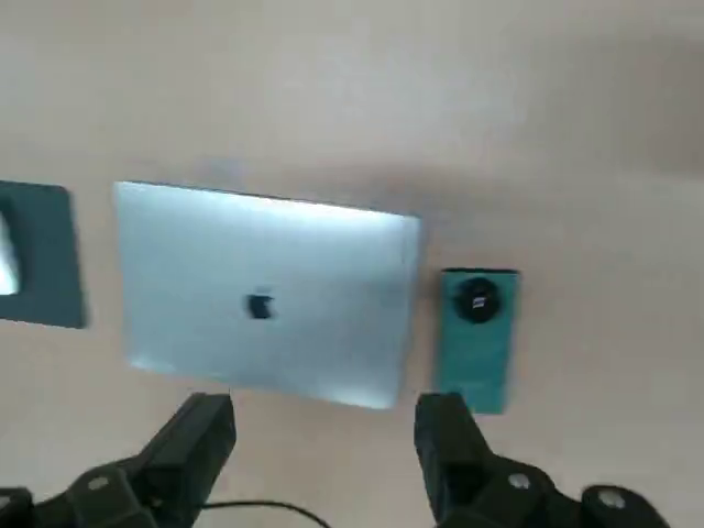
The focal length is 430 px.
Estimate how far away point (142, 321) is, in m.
0.461
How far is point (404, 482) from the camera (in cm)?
49.2
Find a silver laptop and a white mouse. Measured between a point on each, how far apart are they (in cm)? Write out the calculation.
Silver laptop: pixel (255, 292), depth ≈ 43.1 cm
White mouse: pixel (8, 261), depth ≈ 46.0 cm
Offset across the image ≈ 27.9 cm
Depth offset = 46.0 - 43.1 = 2.9 cm
Distance = sqrt(offset across the image^2 + depth offset^2) = sqrt(27.9^2 + 2.9^2) = 28.1 cm
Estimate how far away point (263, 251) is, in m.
0.416
